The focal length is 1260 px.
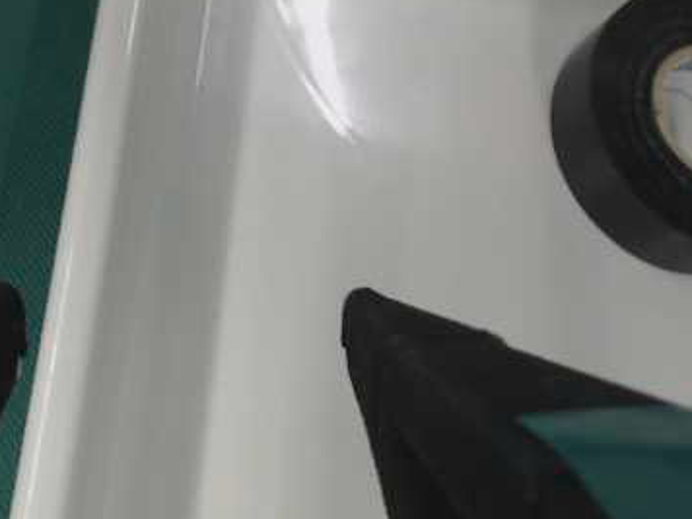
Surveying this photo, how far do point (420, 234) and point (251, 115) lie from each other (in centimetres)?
4.9

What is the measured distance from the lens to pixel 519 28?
32.8cm

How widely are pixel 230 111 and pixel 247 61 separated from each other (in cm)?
1.4

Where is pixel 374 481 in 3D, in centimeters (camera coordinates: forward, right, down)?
(27.8, 0.6, 4.9)

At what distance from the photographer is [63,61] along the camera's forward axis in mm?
286

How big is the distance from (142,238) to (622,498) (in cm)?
19.3

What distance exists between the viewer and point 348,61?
0.309 m

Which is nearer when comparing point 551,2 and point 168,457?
point 168,457

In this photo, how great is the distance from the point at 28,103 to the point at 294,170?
2.48 inches

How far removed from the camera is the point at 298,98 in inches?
11.87

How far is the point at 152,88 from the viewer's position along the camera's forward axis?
264 millimetres

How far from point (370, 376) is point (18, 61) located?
166mm

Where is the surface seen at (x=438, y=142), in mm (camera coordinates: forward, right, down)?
(310, 22, -28)

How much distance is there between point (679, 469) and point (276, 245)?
0.664ft

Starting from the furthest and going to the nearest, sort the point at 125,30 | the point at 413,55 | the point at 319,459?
the point at 413,55 → the point at 319,459 → the point at 125,30

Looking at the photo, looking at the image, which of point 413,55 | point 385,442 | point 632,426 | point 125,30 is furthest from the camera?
point 413,55

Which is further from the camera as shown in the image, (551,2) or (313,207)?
(551,2)

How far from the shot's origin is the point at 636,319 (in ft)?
1.027

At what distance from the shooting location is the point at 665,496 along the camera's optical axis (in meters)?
0.085

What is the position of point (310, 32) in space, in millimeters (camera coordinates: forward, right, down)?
(308, -9, -55)

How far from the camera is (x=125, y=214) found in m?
0.245

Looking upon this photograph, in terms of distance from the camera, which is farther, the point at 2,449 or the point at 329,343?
the point at 329,343

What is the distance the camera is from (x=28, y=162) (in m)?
0.276
